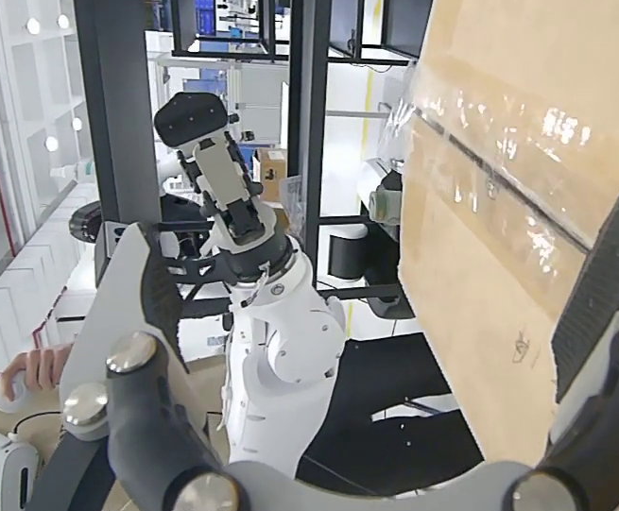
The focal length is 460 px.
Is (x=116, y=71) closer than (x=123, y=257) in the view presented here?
No

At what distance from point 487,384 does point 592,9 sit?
6.03 inches

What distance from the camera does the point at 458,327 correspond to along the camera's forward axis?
0.723ft

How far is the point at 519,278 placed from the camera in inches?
6.45

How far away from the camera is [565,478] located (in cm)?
6.2

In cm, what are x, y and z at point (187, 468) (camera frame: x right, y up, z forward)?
(-1.6, -2.9, 7.2)

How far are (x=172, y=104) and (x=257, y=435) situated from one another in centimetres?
33.2

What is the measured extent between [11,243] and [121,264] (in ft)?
20.76

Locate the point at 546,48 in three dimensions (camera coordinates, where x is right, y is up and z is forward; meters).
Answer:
(0.075, 0.065, 0.131)

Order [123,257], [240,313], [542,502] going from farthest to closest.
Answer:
1. [240,313]
2. [123,257]
3. [542,502]

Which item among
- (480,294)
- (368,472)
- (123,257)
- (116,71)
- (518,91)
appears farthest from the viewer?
(368,472)

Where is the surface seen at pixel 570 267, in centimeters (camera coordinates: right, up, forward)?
(7.9, -0.6, 13.3)

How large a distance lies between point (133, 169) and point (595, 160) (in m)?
0.88

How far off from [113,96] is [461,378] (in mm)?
716

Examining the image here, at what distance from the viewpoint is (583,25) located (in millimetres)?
114

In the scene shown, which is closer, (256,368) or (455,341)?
(455,341)

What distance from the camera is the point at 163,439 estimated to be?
0.248 ft

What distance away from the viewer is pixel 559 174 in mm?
134

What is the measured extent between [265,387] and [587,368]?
1.424 ft

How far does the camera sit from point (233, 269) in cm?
41.8

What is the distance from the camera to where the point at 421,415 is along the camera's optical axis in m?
1.14

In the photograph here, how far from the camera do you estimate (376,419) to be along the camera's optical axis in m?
1.07

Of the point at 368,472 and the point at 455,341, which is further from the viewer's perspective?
the point at 368,472
